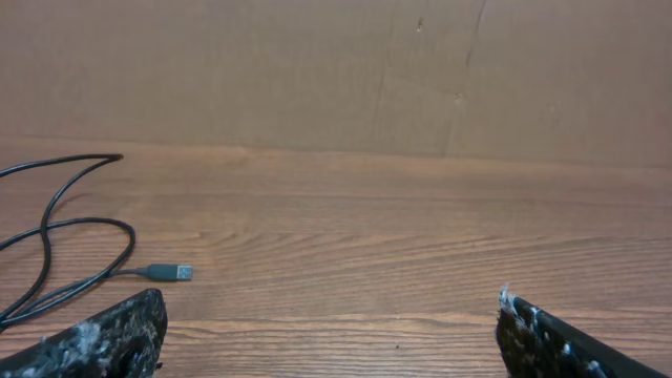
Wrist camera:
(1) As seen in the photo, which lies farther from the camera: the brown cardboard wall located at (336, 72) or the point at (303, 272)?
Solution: The brown cardboard wall located at (336, 72), it's more distant.
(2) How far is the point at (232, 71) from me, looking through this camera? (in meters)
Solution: Looks like 0.547 m.
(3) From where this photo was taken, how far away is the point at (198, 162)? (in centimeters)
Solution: About 53.7 cm from the camera.
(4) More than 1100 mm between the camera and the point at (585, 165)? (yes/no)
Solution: No.
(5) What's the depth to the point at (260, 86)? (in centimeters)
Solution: The camera is 56.3 cm from the point at (260, 86).
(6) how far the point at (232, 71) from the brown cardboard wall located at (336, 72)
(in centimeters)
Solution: That's roughly 16.8 cm.
